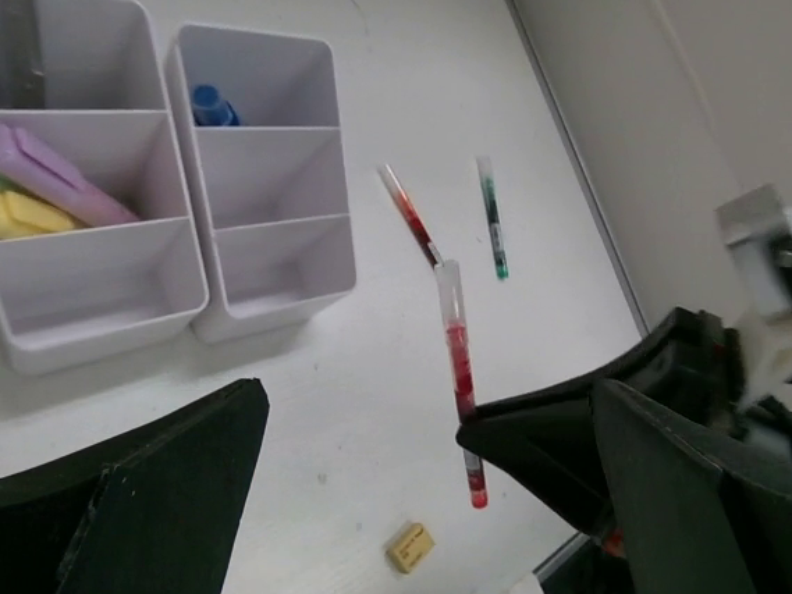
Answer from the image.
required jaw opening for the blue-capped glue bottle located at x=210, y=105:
2.0 centimeters
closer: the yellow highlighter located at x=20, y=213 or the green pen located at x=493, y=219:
the yellow highlighter
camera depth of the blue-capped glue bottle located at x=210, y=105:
28.9 centimeters
